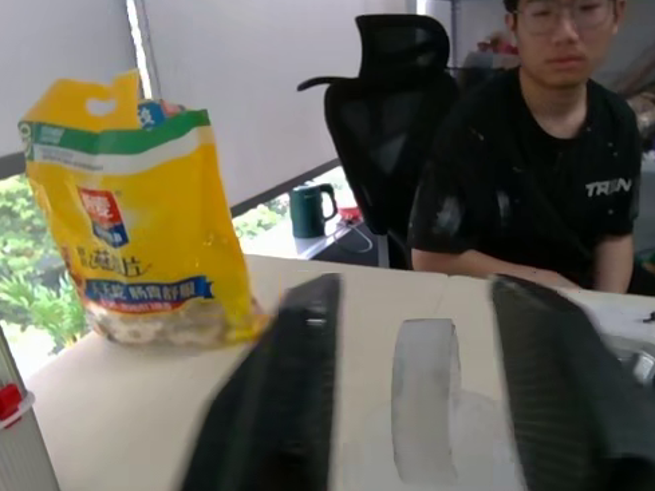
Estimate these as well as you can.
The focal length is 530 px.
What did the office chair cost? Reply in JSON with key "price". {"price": "can't tell from the photo"}
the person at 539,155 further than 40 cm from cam Yes.
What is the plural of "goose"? The plural of "goose" is "geese".
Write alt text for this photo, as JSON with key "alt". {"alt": "Gripper view of a pale table with a yellow bag, a seated person in black and an office chair behind"}
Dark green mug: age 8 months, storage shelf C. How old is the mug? The mug is 8 months old.
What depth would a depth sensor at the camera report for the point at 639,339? ~16.6 cm.
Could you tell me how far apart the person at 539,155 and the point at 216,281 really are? ~58.9 cm.
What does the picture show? A person in a black T-shirt sits at a pale table with a yellow food bag on it, seen between two dark gripper fingers.
